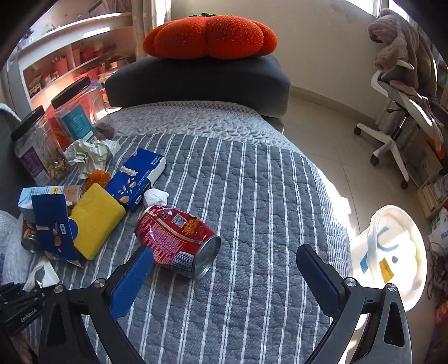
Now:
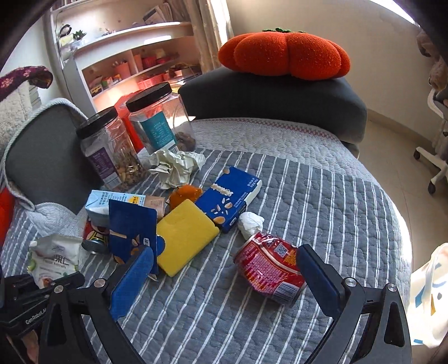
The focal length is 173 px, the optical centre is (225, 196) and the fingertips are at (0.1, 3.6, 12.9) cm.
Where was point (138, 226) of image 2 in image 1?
[54, 213]
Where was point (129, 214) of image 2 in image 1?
[46, 204]
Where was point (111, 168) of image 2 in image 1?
[39, 167]
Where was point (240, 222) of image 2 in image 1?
[144, 199]
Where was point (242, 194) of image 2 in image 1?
[145, 172]
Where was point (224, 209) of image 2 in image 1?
[129, 189]
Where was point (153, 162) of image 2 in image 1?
[71, 153]
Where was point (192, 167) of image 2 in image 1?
[106, 153]
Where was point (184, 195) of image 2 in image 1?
[93, 180]
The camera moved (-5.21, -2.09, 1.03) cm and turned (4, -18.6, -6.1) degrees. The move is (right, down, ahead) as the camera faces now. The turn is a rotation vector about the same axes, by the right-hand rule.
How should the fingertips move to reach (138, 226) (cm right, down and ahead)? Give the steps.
Match in image 1: (54, 213)
Lens distortion: too large to triangulate
Depth ~ 16.9 cm
Right of the camera ~ -9.4 cm
Down from the camera ~ 3.2 cm
From the fingertips = (right, down, depth) - fingertips = (-9.4, 3.2, 16.9) - (0.1, 3.6, 12.9) = (-9.5, -0.4, 4.0) cm
Between the fingers? no
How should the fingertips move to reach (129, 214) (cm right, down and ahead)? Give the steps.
Match in image 1: (46, 204)
Lens distortion: too large to triangulate
Depth ~ 16.8 cm
Right of the camera ~ -10.4 cm
Down from the camera ~ 2.0 cm
From the fingertips = (right, down, depth) - fingertips = (-10.4, 2.0, 16.8) - (0.1, 3.6, 12.9) = (-10.5, -1.6, 3.9) cm
Between the fingers? no
